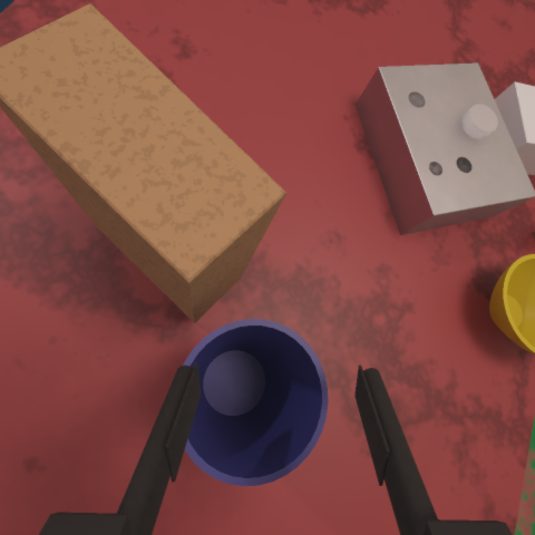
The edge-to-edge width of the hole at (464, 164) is 0.015 m.
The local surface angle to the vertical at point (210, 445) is 7°.
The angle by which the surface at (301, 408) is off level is 83°.
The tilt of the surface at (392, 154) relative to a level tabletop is 90°.
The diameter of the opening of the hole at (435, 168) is 0.012 m.
